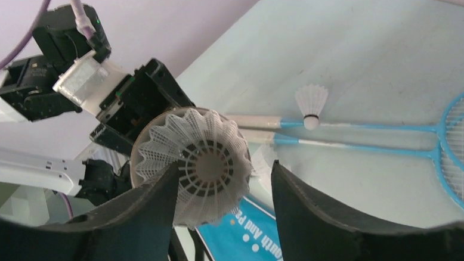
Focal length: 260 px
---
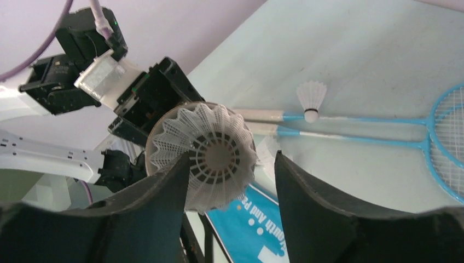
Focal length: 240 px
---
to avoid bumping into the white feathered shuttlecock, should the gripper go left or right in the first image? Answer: Left
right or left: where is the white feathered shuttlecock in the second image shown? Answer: Right
